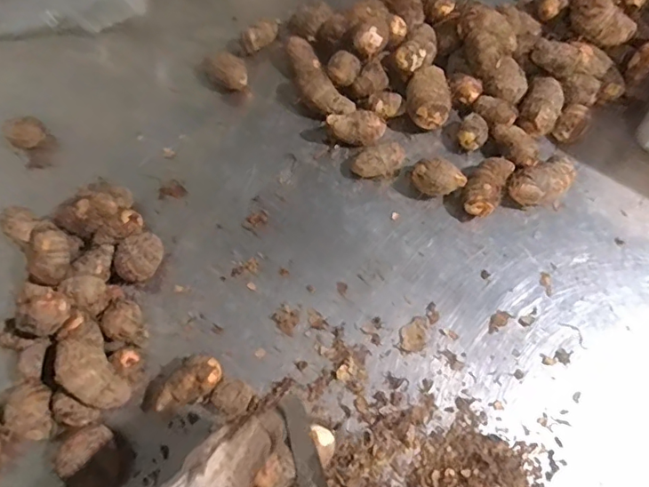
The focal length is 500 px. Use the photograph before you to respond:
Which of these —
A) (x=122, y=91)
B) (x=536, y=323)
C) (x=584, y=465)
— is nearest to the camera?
(x=584, y=465)

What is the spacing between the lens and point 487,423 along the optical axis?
50.6cm

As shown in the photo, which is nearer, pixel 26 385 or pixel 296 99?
pixel 26 385

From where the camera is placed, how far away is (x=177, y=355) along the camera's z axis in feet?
1.780

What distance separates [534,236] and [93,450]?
1.713 feet

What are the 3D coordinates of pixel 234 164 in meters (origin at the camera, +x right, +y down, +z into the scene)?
(-0.117, -0.102, 0.645)

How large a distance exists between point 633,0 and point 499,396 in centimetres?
52.3

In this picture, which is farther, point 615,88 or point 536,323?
point 615,88

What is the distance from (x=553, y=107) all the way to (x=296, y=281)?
377 millimetres

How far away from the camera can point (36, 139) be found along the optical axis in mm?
644

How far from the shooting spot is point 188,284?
57.5cm

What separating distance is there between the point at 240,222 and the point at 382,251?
0.579ft

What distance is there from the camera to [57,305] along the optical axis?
48.8 centimetres

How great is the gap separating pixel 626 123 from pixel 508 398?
0.388 metres

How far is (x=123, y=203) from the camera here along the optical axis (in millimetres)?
582

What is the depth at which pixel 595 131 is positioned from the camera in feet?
2.063

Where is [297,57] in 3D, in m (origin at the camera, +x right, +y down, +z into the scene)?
(-0.036, -0.248, 0.661)

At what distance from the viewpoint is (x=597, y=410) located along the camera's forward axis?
51.0 cm

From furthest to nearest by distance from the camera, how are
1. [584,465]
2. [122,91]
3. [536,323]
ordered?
1. [122,91]
2. [536,323]
3. [584,465]

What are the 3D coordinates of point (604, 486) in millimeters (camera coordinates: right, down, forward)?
(270, 235, 478)

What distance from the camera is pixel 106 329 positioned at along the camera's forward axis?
0.528 m

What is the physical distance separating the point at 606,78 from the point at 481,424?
0.455 metres

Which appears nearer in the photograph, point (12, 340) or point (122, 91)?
point (12, 340)
